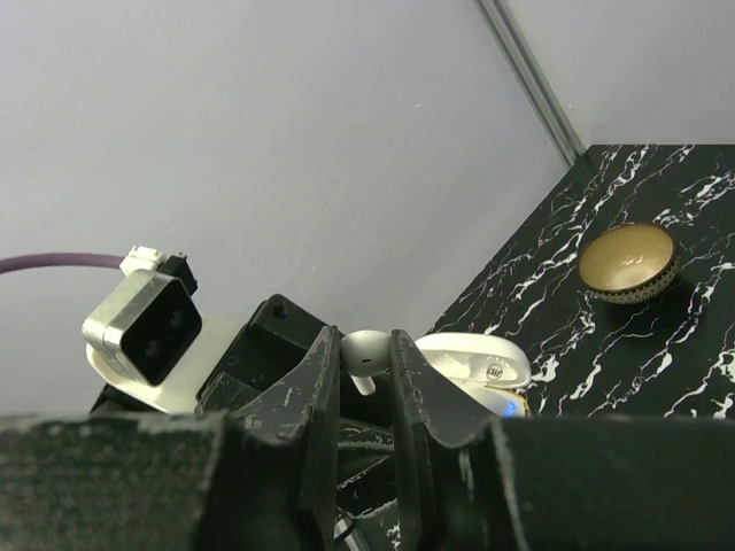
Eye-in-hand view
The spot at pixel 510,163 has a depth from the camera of 80 cm.
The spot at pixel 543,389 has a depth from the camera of 56 cm.
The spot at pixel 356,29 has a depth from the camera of 64 cm.
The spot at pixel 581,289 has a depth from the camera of 62 cm.
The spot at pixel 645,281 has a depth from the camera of 49 cm.
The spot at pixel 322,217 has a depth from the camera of 69 cm.
